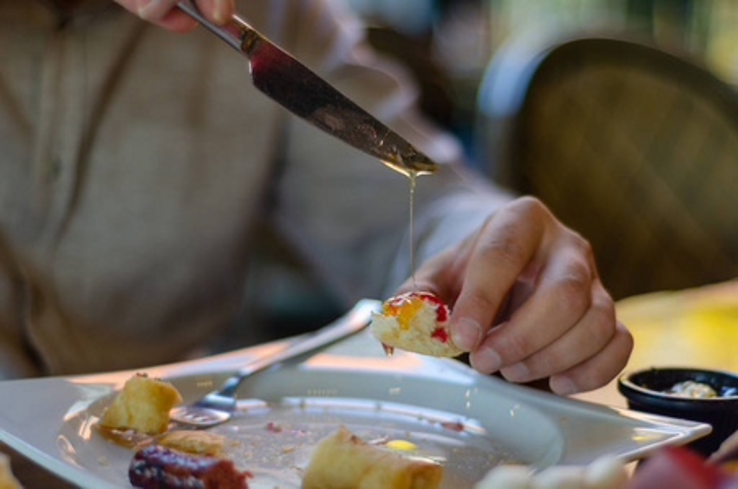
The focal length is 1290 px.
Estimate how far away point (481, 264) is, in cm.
69.1
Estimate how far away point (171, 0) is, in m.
0.654
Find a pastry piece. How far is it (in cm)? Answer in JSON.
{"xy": [414, 325], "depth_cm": 68.2}
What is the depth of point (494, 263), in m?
0.692
